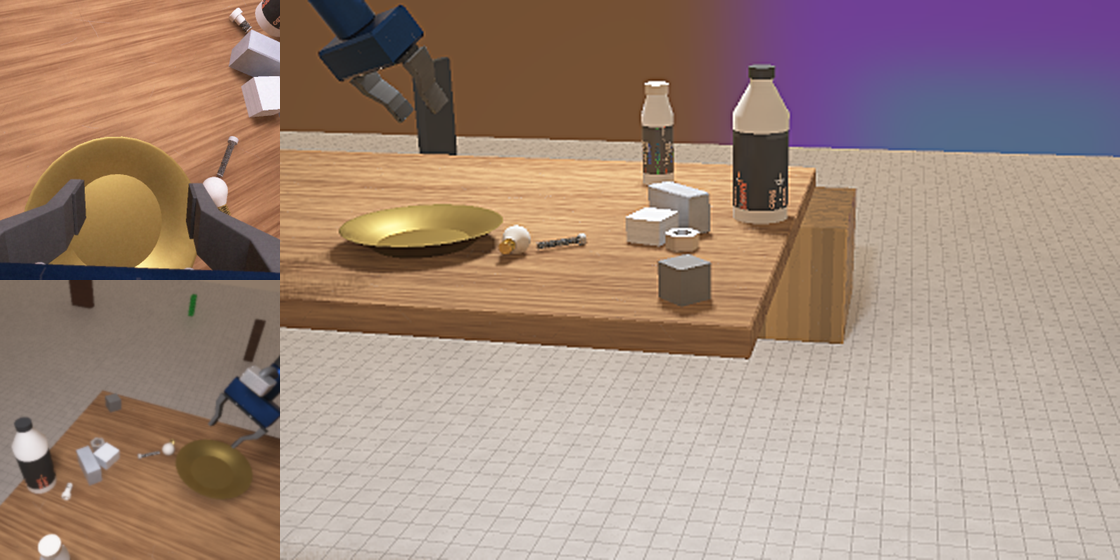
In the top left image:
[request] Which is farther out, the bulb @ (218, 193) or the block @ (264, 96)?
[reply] block
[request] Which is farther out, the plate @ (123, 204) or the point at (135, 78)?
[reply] point at (135, 78)
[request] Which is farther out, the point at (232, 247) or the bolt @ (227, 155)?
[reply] bolt @ (227, 155)
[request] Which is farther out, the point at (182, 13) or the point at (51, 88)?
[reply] point at (182, 13)
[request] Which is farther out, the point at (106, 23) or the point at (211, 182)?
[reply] point at (106, 23)
